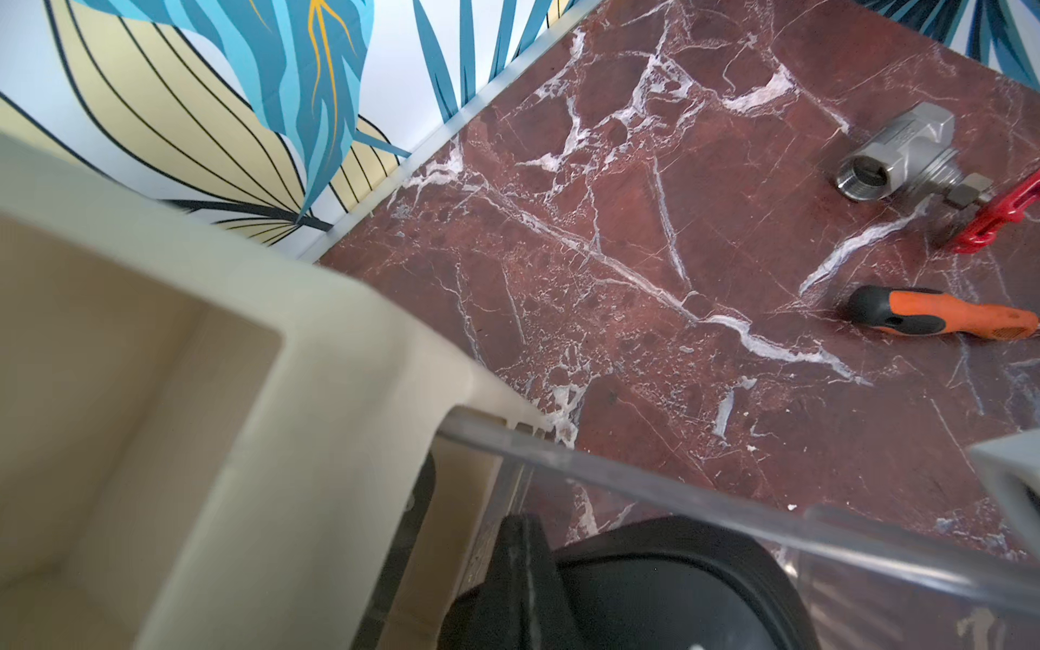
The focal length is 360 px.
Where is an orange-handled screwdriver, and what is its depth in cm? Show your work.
Position in the image: (944, 316)
Edge pixels: (937, 334), (940, 293)
Apparent size = √((940 − 937)² + (334 − 293)²) = 41 px
Actual size ≈ 2.5 cm
Depth = focal length × actual size ÷ apparent size = 360 × 2.5 ÷ 41 = 22.0 cm
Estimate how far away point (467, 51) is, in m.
0.369
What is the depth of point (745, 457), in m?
0.257
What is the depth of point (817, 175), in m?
0.303
